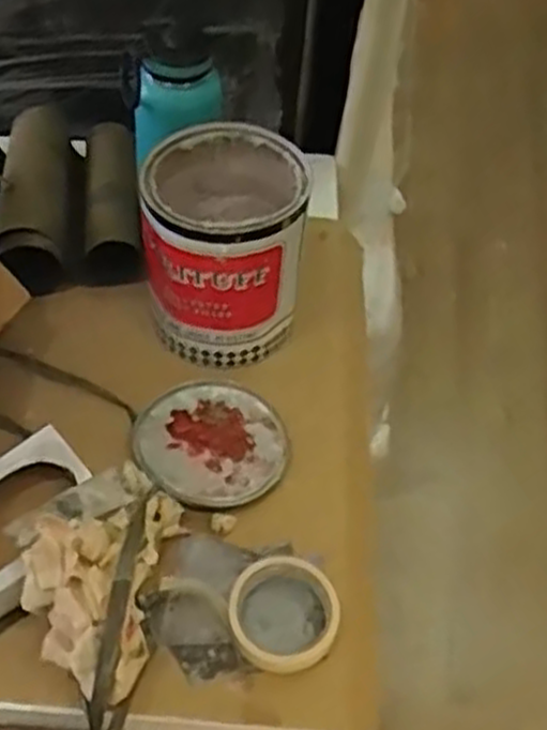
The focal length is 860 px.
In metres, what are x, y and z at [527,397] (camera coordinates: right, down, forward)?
(0.546, 0.070, 1.877)

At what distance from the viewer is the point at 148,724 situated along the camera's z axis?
708 mm

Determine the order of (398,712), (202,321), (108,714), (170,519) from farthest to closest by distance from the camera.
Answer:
(398,712), (202,321), (170,519), (108,714)

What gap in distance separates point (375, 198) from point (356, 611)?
69.0 cm

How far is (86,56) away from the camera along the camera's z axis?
1.047 meters

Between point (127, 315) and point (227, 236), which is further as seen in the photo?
point (127, 315)

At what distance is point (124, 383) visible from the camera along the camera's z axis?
106.7cm

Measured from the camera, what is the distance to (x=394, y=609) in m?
1.597

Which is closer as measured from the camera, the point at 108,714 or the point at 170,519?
the point at 108,714

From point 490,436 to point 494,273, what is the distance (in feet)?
1.764

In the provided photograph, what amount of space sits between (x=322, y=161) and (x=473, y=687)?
0.979 metres

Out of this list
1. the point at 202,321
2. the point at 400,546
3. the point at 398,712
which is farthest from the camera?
the point at 400,546

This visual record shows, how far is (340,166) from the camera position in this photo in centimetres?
119.8

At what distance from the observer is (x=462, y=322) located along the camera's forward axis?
1998 millimetres

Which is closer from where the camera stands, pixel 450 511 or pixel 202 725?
pixel 202 725

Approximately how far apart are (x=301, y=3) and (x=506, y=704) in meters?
1.206

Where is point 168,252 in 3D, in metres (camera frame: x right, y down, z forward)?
(-0.102, -0.110, 0.829)

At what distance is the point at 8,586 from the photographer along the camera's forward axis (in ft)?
2.334

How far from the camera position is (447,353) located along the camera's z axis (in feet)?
6.242

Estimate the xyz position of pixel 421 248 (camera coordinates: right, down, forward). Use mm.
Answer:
(368, -291, 2158)

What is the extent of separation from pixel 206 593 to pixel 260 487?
0.395ft

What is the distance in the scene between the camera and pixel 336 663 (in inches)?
29.90

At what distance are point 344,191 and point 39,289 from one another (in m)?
0.489
